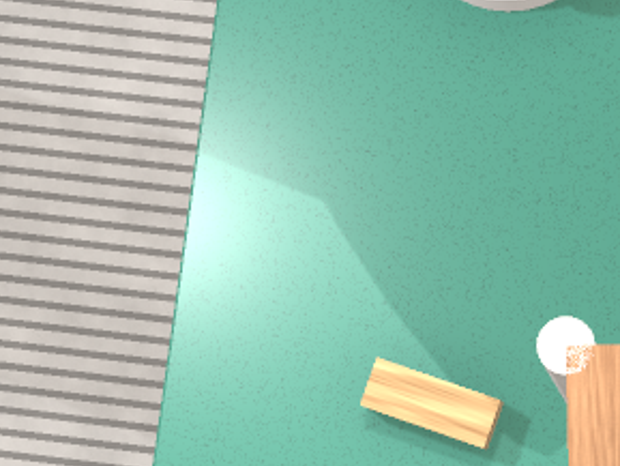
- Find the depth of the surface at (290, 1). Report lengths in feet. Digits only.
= 4.1
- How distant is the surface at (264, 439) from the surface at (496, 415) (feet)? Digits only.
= 0.5
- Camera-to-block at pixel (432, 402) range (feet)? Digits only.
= 3.9
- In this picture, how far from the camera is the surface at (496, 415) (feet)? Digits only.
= 3.9
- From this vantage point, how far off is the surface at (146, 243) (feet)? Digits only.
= 6.7
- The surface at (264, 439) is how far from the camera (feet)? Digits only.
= 4.0
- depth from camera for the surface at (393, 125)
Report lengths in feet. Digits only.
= 4.1
